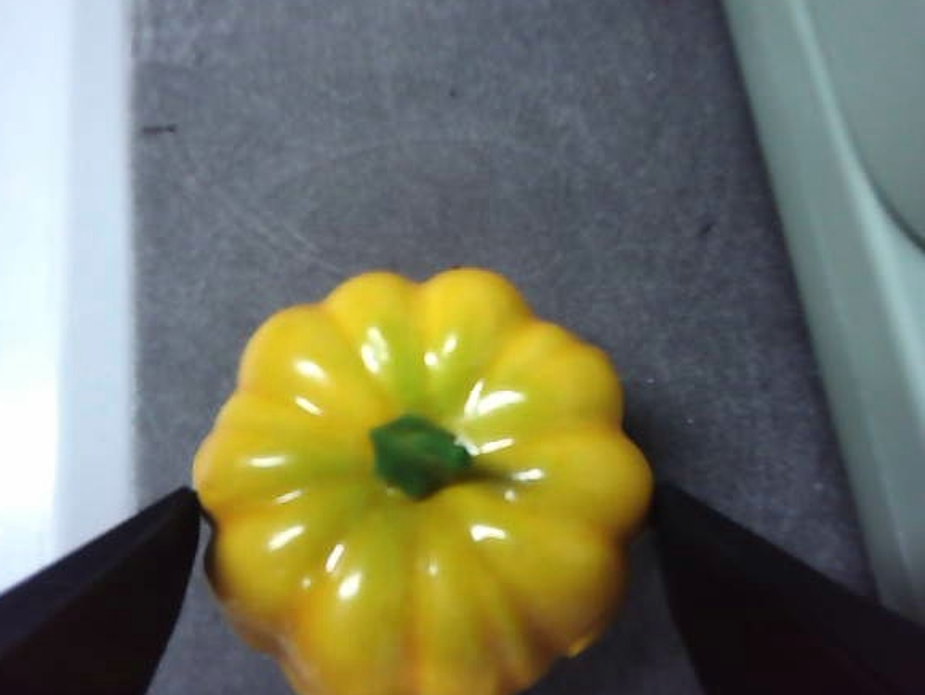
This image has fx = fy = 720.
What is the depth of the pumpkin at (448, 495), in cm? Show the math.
Physical size ≈ 6.6 cm
Edge pixels: (203, 505), (649, 487)
Size in the image = √((649 − 203)² + (505 − 487)²) = 446 px
Distance from the camera = focal length × physical size / size in the image = 720 × 6.6 / 446 = 10.7 cm
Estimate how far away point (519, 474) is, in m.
0.105
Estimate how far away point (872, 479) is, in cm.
11.9
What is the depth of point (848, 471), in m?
0.129
